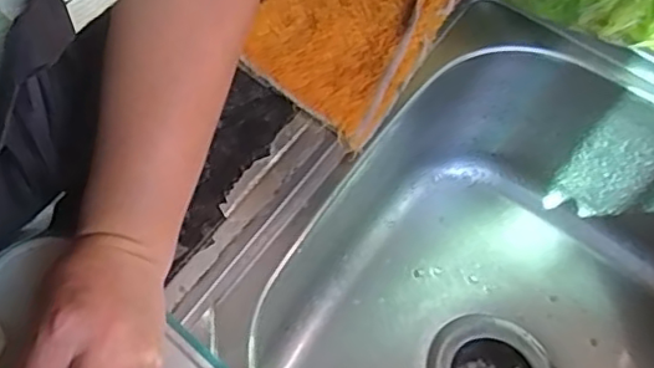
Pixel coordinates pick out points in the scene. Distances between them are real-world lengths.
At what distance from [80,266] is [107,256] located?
15mm

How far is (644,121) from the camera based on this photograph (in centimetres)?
60.9

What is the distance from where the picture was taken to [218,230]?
44.6cm

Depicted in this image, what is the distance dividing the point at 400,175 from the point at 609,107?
19.0 centimetres

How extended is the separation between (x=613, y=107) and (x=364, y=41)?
0.226 m

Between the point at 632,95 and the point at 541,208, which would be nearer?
the point at 632,95

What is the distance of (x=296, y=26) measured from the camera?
525 mm

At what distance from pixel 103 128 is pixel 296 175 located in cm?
14.8

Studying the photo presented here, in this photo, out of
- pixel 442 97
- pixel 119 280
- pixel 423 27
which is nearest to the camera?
pixel 119 280

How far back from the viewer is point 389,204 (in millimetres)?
688

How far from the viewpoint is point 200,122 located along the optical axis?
38.1 centimetres

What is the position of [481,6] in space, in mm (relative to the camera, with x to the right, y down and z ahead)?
(132, -154, 609)

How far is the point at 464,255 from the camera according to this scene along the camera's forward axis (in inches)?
27.12

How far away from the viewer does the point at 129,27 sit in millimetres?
355

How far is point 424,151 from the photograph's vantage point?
70.4 cm

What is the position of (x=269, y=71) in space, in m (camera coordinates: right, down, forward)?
(-0.043, -0.083, 0.502)

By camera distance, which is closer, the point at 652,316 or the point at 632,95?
the point at 632,95

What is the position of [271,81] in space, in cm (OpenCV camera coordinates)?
(-4.1, -7.5, 50.1)

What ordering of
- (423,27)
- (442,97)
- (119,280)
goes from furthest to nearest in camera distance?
(442,97), (423,27), (119,280)

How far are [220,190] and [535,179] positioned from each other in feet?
1.193

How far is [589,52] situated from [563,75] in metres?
0.028

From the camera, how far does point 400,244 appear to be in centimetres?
68.4
